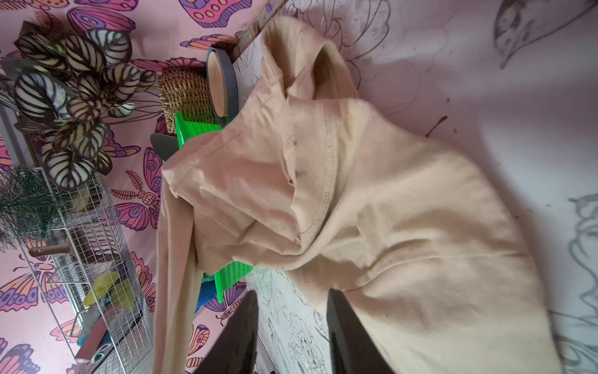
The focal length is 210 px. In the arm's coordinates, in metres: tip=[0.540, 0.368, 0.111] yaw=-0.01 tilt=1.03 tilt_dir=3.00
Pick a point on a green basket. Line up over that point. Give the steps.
Green basket: at (235, 270)
Going straight down, the gripper lands at: (404, 244)
Error right in the picture ≈ -0.324 m
Error up in the picture ≈ -0.245 m
Picture right, in the arm's axes = (cos(yaw), sin(yaw)) = (cos(-0.01), sin(-0.01)) = (1.000, -0.010)
Picture up, in the arm's axes = (-sin(yaw), cos(yaw)) = (0.010, 1.000)
Move = error right · picture right + error up · picture up = -0.324 · (1.000, -0.010) + (-0.245) · (0.010, 1.000) = (-0.326, -0.242) m
New position = tip + move = (0.540, 0.368) + (-0.326, -0.242) = (0.214, 0.126) m
Length of the move = √((-0.326)² + (-0.242)²) = 0.406 m
Lined up before the move (within 0.02 m)? 0.406 ≥ 0.02, so no
